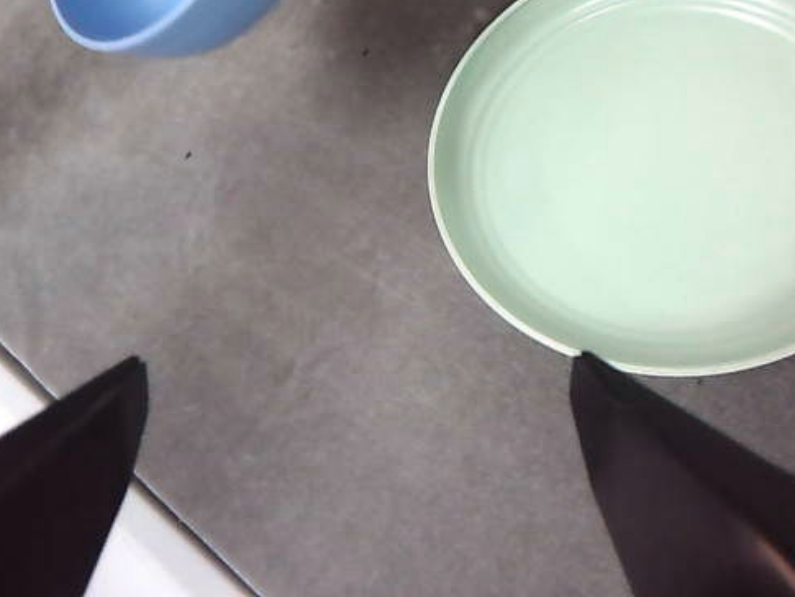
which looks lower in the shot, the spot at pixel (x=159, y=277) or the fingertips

The fingertips.

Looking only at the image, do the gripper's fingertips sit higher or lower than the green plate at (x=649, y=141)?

Lower.

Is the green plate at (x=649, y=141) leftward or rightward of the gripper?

Right.

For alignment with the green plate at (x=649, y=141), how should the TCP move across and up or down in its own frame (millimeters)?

Right by 131 mm, down by 24 mm.

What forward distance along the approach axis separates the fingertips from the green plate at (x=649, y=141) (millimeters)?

218 mm.

